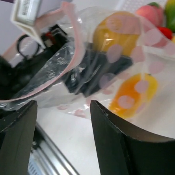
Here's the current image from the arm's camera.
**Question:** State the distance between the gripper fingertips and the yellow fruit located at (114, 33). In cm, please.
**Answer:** 13

